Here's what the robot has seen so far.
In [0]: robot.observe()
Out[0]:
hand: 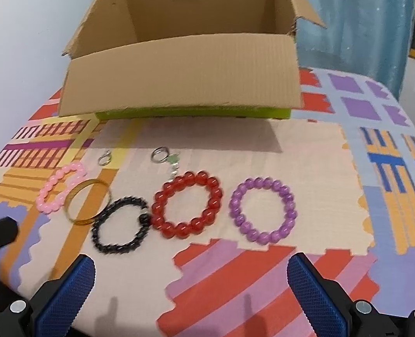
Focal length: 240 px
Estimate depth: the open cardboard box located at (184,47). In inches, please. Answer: 9.8in
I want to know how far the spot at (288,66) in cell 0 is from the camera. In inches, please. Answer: 8.9in
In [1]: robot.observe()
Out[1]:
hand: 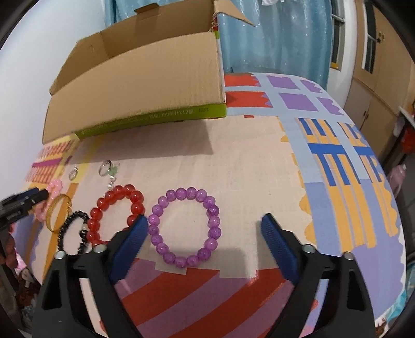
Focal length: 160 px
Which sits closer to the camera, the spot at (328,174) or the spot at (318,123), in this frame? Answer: the spot at (328,174)
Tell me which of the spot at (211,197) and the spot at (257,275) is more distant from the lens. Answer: the spot at (211,197)
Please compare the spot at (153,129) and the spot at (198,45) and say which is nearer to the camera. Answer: the spot at (198,45)
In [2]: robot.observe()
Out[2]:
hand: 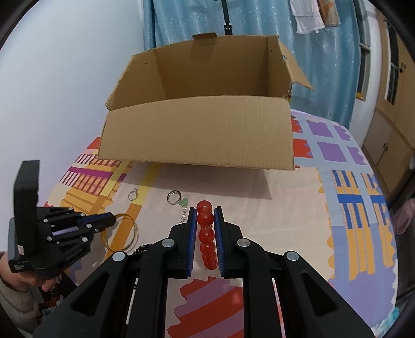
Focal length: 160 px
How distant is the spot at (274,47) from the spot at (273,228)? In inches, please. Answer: 12.7in
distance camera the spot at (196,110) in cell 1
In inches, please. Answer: 8.1in
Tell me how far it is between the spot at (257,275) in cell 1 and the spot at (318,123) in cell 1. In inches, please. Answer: 8.7in
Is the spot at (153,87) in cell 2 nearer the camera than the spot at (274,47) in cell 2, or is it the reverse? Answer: the spot at (274,47) in cell 2
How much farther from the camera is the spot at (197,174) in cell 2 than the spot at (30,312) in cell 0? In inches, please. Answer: 8.4in
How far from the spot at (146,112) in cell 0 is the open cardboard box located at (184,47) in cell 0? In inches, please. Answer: 5.2in
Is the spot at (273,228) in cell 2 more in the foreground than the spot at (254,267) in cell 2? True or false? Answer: false
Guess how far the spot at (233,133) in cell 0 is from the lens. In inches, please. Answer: 11.9in
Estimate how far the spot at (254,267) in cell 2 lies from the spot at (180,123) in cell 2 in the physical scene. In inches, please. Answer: 7.2in
